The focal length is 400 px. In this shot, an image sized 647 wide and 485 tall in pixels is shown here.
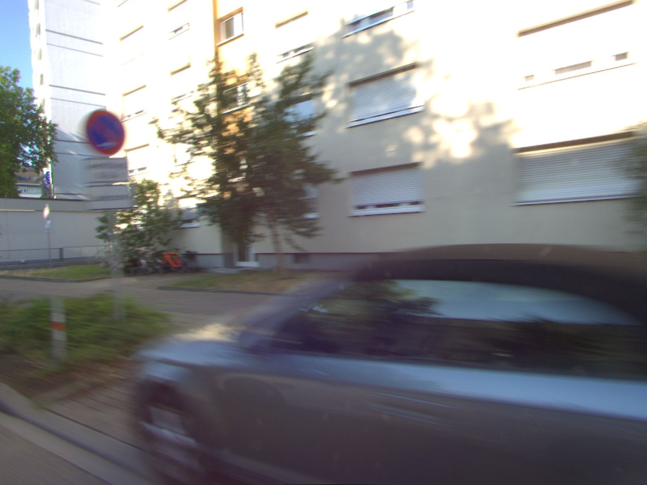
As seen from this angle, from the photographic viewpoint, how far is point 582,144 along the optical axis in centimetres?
926

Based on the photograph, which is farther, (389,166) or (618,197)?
(389,166)

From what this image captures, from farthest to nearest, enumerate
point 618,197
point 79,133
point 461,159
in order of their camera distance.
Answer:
point 461,159, point 618,197, point 79,133

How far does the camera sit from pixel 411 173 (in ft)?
38.7

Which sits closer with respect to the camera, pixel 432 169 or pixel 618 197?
pixel 618 197

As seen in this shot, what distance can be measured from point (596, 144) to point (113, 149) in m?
9.89

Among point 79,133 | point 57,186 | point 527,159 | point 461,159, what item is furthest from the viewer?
point 57,186

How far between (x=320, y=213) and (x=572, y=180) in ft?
24.1

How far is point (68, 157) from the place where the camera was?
43889 millimetres

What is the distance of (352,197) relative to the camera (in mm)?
13018

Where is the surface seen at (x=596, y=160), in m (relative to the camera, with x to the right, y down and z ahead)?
(6.31, -1.83, 9.12)

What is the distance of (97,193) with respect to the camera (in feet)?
17.1

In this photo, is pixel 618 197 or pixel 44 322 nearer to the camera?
pixel 44 322

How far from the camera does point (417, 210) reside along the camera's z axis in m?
11.5

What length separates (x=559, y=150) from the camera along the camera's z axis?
31.3 feet

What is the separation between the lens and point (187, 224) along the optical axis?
18.5 meters

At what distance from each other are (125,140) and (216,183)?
4.65 m

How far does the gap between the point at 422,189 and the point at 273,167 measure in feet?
14.3

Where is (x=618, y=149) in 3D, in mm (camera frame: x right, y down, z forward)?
(6622, -2002, 8864)

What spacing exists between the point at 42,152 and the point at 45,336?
135ft

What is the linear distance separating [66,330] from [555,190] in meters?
10.3

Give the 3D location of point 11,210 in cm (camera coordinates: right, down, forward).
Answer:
(-2060, -201, 2654)

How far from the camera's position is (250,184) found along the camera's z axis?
10509mm
